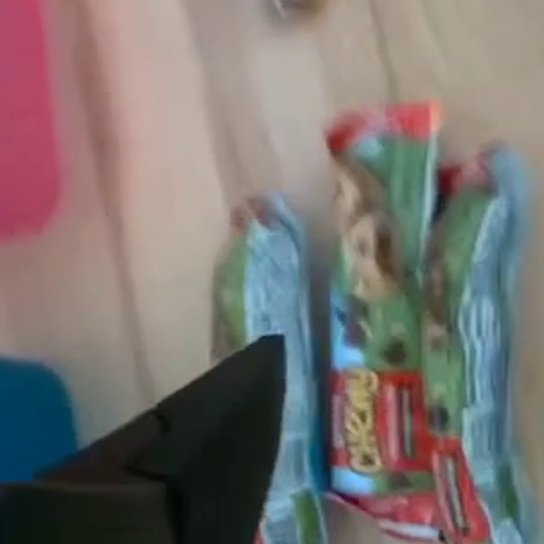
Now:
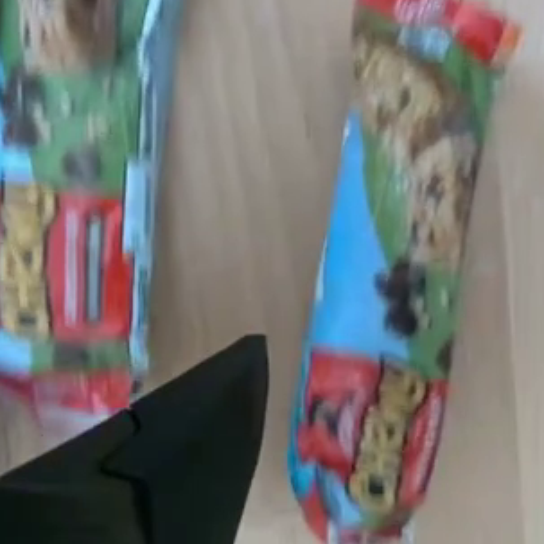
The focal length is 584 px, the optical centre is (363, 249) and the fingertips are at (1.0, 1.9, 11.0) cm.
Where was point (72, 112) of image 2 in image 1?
[384, 319]
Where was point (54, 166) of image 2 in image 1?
[376, 355]
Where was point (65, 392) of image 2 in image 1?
[393, 511]
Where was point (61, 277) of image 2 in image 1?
[386, 428]
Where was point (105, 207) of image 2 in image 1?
[410, 378]
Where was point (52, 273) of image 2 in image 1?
[380, 426]
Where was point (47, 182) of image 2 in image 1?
[372, 366]
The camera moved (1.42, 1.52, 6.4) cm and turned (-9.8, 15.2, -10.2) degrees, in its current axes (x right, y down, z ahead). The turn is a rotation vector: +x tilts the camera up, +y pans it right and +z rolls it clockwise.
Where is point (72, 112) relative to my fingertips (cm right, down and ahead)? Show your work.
Match in image 1: (384, 319)
Lens distortion: small
Corrected for the turn = (384, 319) rotated by (9.8, -15.2, 10.2) degrees = (223, 208)
Shift in x = 223 - 72 = 151 px
Pixels from centre = 223 - 363 = -140 px
Depth = (focal length × move right - pixels from centre × move ahead) / shift = (584 × 1.42 - (-140) × 6.4) / 151 = (829.28 - (-896)) / 151 = 1725.28 / 151 = 11.4 cm
Right of the camera = (x - centre x) × depth / focal length = (72 - 363) × 11.4 / 584 = -5.7 cm
Down from the camera = (y - centre y) × depth / focal length = (112 - 249) × 11.4 / 584 = -2.7 cm
From the fingertips = (right, down, depth) - fingertips = (-5.7, -2.7, 11.4) - (1.0, 1.9, 11.0) = (-6.7, -4.6, 0.4) cm
Would the fingertips close on that exact spot? no
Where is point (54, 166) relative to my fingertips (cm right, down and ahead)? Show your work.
Match in image 1: (376, 355)
Lens distortion: small
Corrected for the turn = (376, 355) rotated by (9.8, -15.2, 10.2) degrees = (209, 242)
Shift in x = 209 - 54 = 155 px
Pixels from centre = 209 - 363 = -154 px
Depth = (focal length × move right - pixels from centre × move ahead) / shift = (584 × 1.42 - (-154) × 6.4) / 155 = (829.28 - (-985.6)) / 155 = 1814.88 / 155 = 11.7 cm
Right of the camera = (x - centre x) × depth / focal length = (54 - 363) × 11.7 / 584 = -6.2 cm
Down from the camera = (y - centre y) × depth / focal length = (166 - 249) × 11.7 / 584 = -1.7 cm
From the fingertips = (right, down, depth) - fingertips = (-6.2, -1.7, 11.7) - (1.0, 1.9, 11.0) = (-7.2, -3.6, 0.7) cm
Would the fingertips close on that exact spot? no
